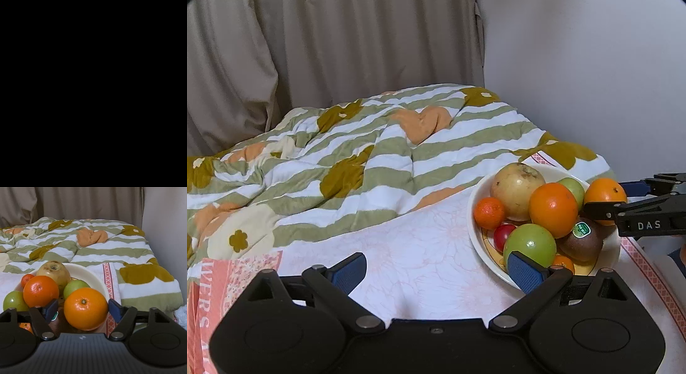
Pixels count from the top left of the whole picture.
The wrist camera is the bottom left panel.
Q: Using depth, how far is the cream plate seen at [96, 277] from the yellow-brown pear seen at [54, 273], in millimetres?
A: Close to 83 millimetres.
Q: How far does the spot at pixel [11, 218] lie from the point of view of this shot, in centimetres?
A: Depth: 99.7 centimetres.
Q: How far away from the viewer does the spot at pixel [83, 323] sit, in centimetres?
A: Roughly 11.7 centimetres from the viewpoint.
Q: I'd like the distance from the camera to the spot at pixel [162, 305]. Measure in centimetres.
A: Roughly 35.2 centimetres from the viewpoint.
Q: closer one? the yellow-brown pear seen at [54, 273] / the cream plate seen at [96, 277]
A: The yellow-brown pear.
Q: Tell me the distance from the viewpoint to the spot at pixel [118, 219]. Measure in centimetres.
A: Around 121.1 centimetres.
